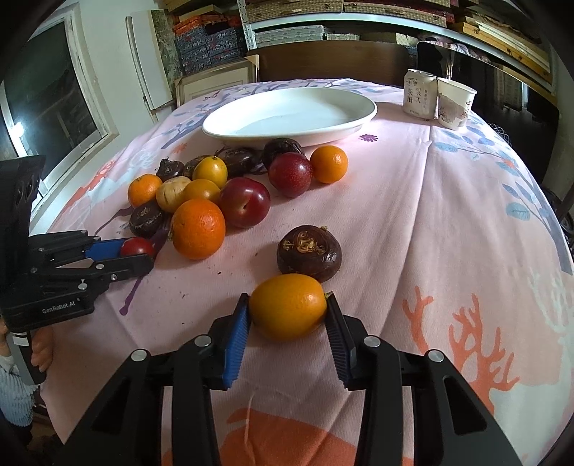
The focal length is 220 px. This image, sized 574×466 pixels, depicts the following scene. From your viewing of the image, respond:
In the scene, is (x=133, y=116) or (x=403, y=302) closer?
(x=403, y=302)

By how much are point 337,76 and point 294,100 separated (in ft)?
2.804

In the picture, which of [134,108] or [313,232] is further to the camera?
[134,108]

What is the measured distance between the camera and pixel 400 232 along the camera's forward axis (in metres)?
0.152

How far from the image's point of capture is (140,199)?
0.197m

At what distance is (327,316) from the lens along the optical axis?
10.8cm

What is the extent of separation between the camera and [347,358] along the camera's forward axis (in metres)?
0.071

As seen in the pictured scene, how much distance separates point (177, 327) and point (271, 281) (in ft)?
0.253

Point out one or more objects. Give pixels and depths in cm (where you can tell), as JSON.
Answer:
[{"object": "yellow-orange kumquat", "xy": [287, 311], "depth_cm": 10.1}, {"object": "drink can", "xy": [419, 94], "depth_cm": 26.1}, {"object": "water chestnut", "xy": [310, 253]}, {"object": "paper cup", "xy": [455, 104]}]

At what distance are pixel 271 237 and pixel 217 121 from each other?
0.254 metres

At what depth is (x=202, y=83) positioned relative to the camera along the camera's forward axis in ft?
3.501

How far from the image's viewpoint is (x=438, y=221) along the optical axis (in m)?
0.151

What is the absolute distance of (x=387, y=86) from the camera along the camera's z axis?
1.415ft

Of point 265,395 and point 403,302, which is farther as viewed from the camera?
point 403,302

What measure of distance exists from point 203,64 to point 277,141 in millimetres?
1560

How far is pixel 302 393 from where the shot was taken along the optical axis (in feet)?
0.310

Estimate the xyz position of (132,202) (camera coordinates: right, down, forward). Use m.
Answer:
(-0.175, -0.047, 0.199)

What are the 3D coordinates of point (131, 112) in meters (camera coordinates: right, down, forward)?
(-1.007, -0.845, 0.953)
